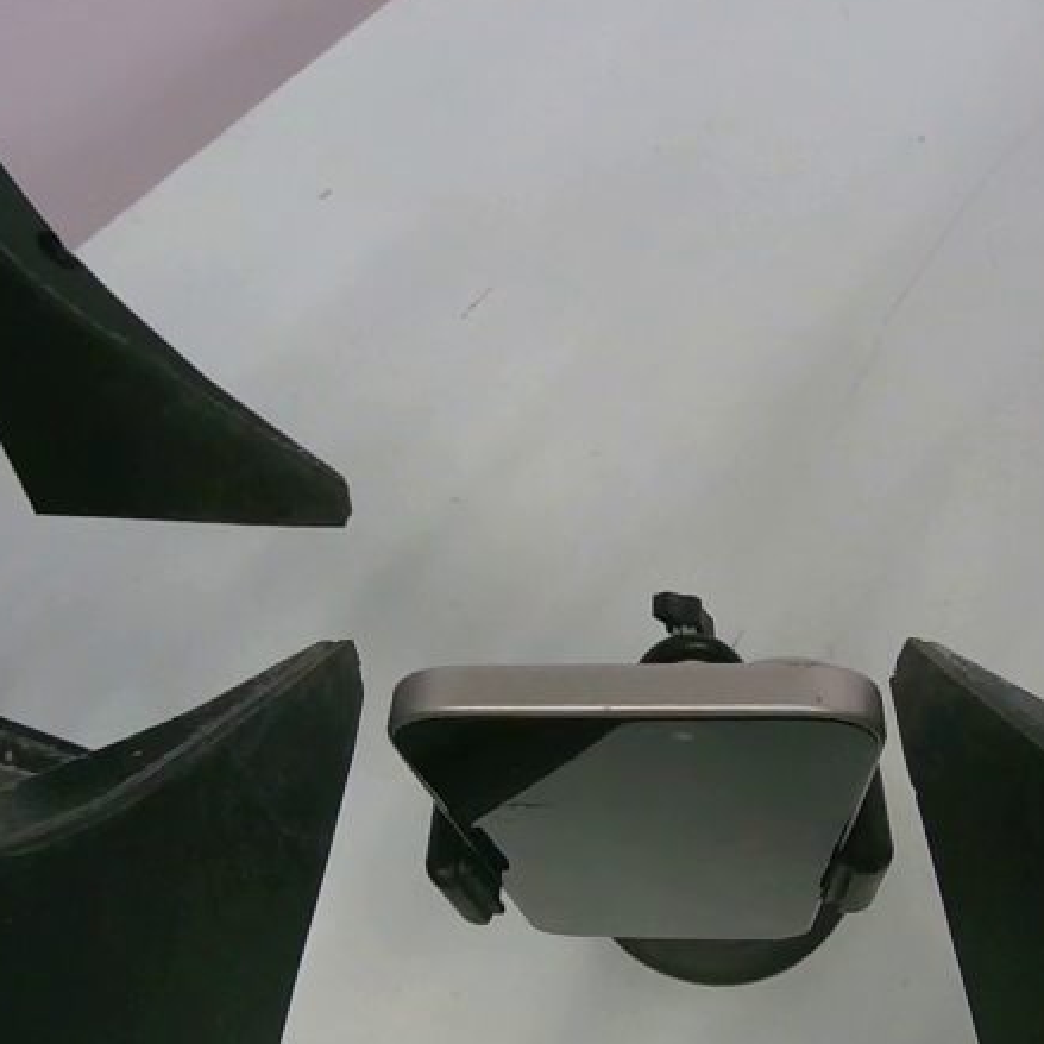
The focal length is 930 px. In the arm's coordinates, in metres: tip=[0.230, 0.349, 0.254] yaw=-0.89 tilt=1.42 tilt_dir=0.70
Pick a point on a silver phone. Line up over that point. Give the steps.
Silver phone: at (669, 816)
Where the gripper would land: (721, 918)
Offset right in the picture ≈ 0.005 m, after correcting for the viewing angle (in raw pixels, the point is left of the landing spot)
Offset up in the picture ≈ -0.019 m, after correcting for the viewing angle (in raw pixels, the point is above the landing spot)
Picture right, in the arm's axes = (cos(yaw), sin(yaw)) = (cos(-0.89), sin(-0.89)) = (0.629, -0.777)
Picture up, in the arm's axes = (-sin(yaw), cos(yaw)) = (0.777, 0.629)
Move = offset right * picture right + offset up * picture up = 0.005 * (0.629, -0.777) + (-0.019) * (0.777, 0.629) = (-0.012, -0.016) m
Goal = tip + move = (0.230, 0.349) + (-0.012, -0.016) = (0.218, 0.333) m
Length of the move = sqrt((-0.012)^2 + (-0.016)^2) = 0.02000 m
Lined up before the move (within 0.02 m)? 0.02000 >= 0.02, so no
